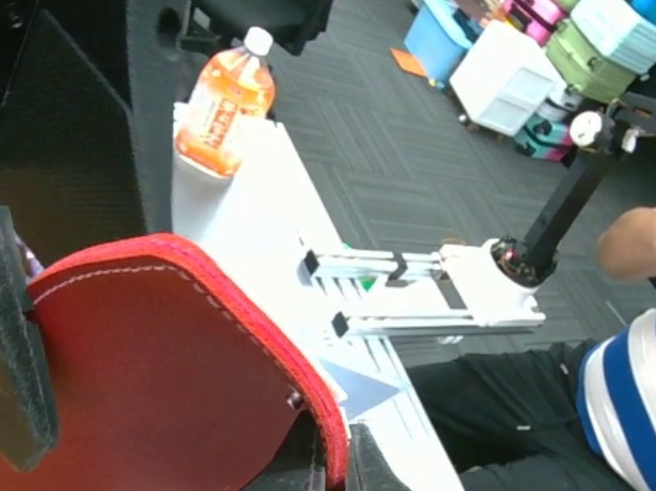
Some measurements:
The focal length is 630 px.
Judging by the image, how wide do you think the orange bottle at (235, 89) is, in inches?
3.9
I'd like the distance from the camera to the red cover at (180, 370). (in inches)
4.8
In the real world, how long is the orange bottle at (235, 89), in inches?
7.9
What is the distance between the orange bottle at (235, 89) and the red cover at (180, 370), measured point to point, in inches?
29.9
